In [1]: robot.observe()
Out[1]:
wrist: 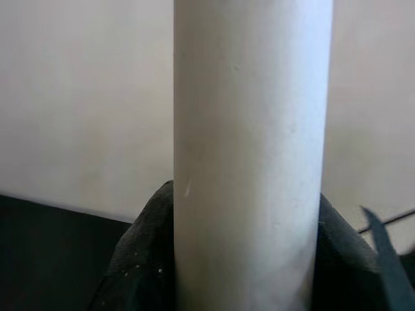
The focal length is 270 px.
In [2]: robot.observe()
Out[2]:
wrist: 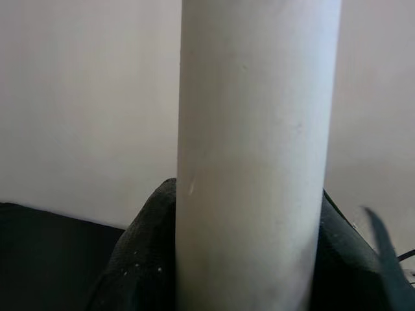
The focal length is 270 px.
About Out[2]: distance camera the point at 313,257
~62 mm
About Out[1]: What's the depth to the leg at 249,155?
~55 mm
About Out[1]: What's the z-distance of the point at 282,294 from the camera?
~59 mm
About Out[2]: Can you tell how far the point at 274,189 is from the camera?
~55 mm
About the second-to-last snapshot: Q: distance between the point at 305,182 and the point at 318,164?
~7 mm
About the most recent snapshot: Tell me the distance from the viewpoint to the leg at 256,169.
~54 mm
